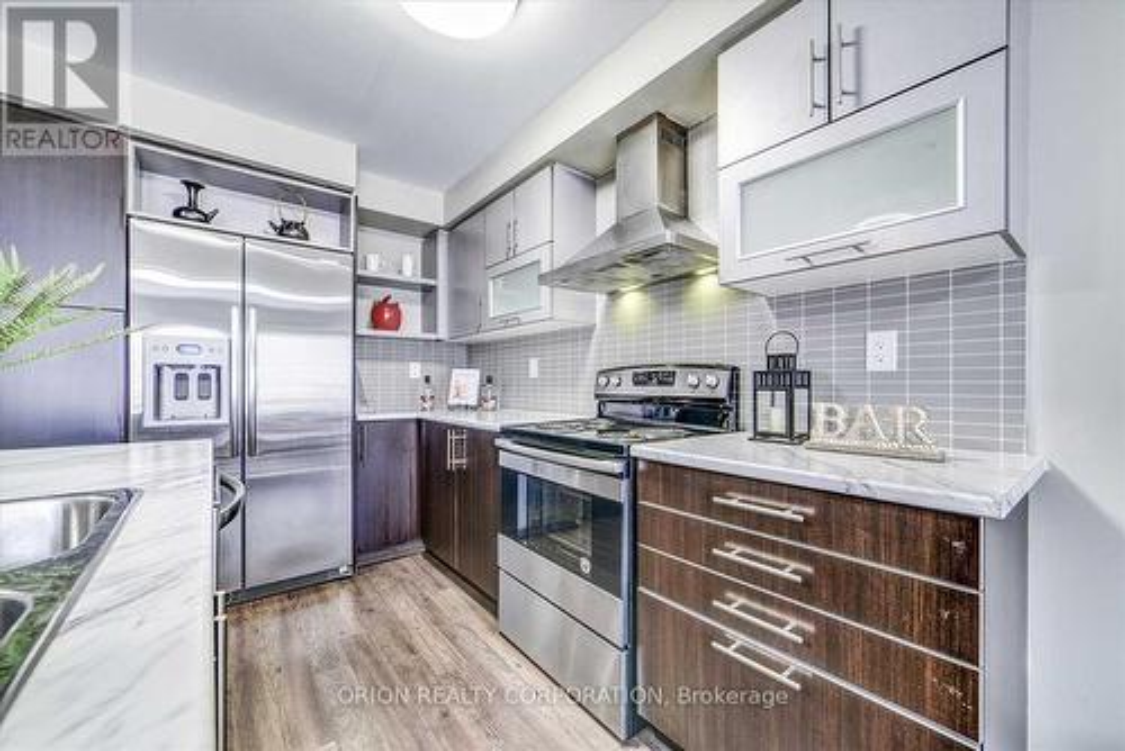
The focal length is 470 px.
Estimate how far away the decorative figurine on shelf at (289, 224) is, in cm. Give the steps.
Endpoints: (296, 192), (296, 239)
Actual size ≈ 26.2 cm
Size in pixels = 239 − 192 = 47 px
Distance from the camera = focal length × actual size / size in pixels = 470 × 26.2 / 47 = 262.0 cm
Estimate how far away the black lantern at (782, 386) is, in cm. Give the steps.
Endpoints: (783, 329), (781, 442)
Actual size ≈ 38.0 cm
Size in pixels = √((783 − 781)² + (442 − 329)²) = 113 px
Distance from the camera = focal length × actual size / size in pixels = 470 × 38.0 / 113 = 158.1 cm
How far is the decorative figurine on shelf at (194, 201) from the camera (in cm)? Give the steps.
Endpoints: (172, 211), (218, 211)
Actual size ≈ 23.2 cm
Size in pixels = 218 − 172 = 46 px
Distance from the camera = focal length × actual size / size in pixels = 470 × 23.2 / 46 = 237.0 cm
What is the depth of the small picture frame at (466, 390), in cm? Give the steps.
Endpoints: (464, 367), (464, 407)
Actual size ≈ 28.7 cm
Size in pixels = 407 − 367 = 40 px
Distance from the camera = focal length × actual size / size in pixels = 470 × 28.7 / 40 = 337.2 cm
